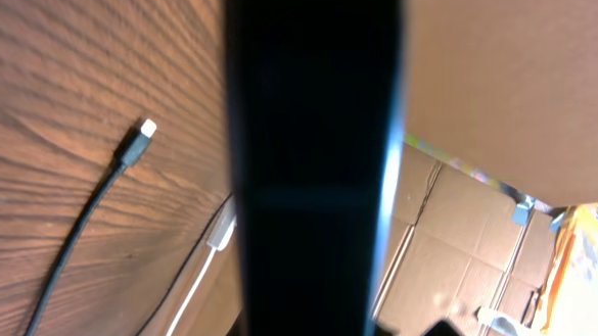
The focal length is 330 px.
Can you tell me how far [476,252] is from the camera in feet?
3.098

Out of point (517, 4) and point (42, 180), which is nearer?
point (42, 180)

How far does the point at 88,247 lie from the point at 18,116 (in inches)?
4.41

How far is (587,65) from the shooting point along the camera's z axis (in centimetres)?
45.4

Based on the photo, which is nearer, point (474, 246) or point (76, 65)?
point (76, 65)

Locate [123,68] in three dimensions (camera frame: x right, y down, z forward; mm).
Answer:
(-82, -46, 156)

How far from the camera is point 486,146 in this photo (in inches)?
31.22

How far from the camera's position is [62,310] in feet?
0.680

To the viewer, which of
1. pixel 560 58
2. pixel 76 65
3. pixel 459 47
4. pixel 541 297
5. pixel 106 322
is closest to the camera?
pixel 76 65

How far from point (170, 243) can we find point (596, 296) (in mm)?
1184

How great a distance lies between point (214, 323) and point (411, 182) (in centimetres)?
69.0

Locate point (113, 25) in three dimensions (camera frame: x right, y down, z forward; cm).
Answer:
(-7.7, -5.9, 13.8)

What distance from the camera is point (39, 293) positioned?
0.577ft

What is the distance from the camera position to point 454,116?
2.432 ft

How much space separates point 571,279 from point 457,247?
34.4 centimetres

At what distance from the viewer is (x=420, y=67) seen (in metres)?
0.638

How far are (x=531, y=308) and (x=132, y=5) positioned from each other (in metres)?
1.168

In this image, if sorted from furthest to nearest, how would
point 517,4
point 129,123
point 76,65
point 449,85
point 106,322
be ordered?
point 449,85, point 517,4, point 106,322, point 129,123, point 76,65

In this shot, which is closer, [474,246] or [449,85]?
[449,85]

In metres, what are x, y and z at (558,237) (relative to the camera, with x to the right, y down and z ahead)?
(0.760, 0.204, 0.951)

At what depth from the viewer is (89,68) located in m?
0.136

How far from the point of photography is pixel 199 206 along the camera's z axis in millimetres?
398

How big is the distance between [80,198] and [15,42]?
3.58 inches
